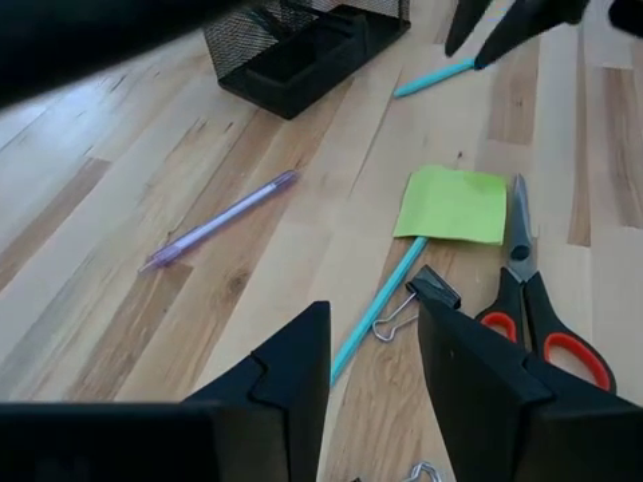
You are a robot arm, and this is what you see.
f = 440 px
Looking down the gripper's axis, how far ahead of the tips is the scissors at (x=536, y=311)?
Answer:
The gripper's remaining advance to be level with the scissors at (x=536, y=311) is 14.0 cm.
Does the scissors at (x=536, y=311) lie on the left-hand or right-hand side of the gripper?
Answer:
In this image, the scissors at (x=536, y=311) sit on the gripper's right.
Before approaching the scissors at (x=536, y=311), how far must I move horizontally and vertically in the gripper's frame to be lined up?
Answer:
To line the gripper up with the scissors at (x=536, y=311) in its own frame, it should move 11.1 cm right and 7.4 cm down.
